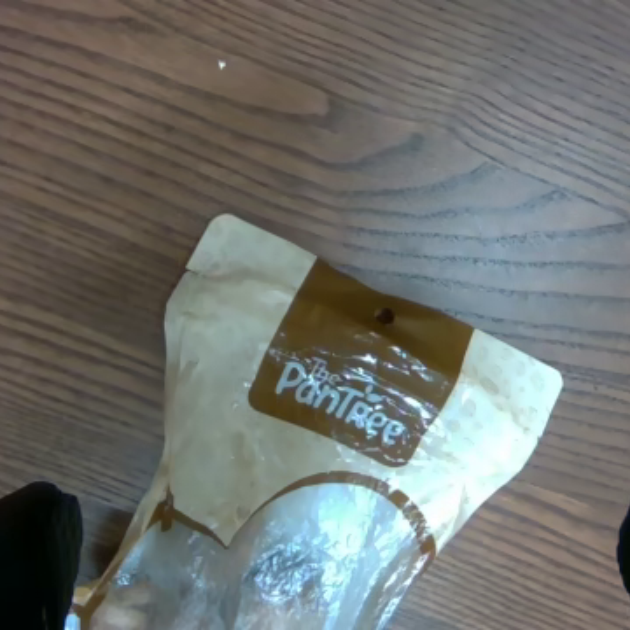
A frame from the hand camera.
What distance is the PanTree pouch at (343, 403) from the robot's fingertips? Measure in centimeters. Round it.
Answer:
around 12 cm
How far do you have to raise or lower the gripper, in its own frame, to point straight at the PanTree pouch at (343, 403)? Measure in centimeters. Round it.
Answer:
5 cm down
